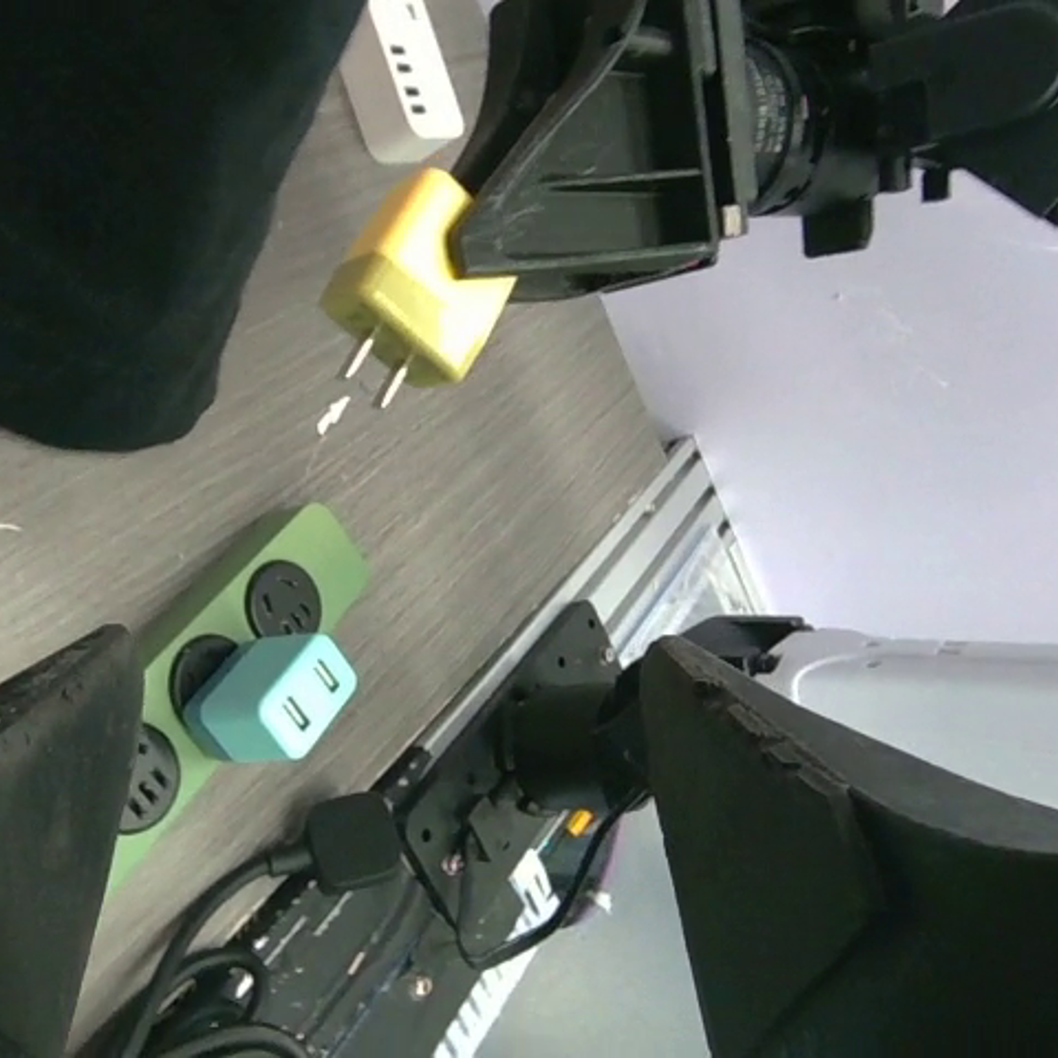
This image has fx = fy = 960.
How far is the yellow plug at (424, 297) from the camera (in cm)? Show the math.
Actual span: about 4.3 cm
Opposite edges: (353, 244), (483, 342)
Apparent span = sqrt((483 - 353)^2 + (342 - 244)^2) = 163 px
Distance = focal length * actual span / apparent span = 960 * 4.3 / 163 = 25.3 cm
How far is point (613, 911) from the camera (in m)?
0.538
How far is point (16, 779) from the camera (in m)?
0.100
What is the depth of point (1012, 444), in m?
0.587
